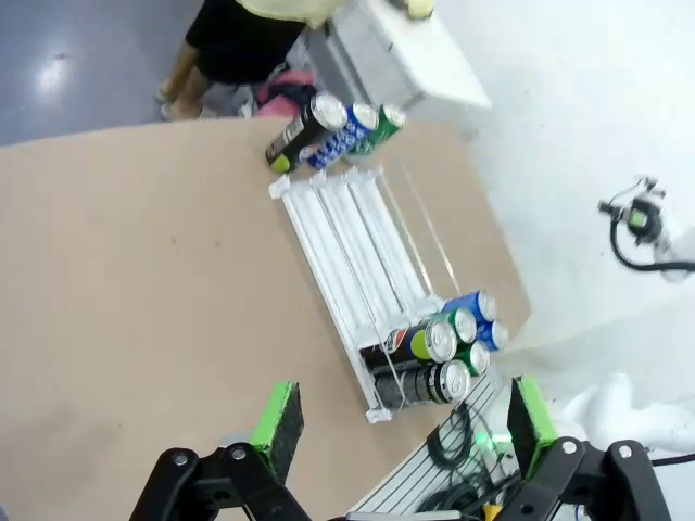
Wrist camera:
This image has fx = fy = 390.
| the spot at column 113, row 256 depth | 39.3 centimeters |
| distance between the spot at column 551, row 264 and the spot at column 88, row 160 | 194.9 centimeters |
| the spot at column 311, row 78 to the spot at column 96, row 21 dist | 114.4 centimeters |
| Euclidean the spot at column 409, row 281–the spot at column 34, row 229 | 58.8 centimeters |
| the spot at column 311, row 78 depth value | 180.6 centimeters |
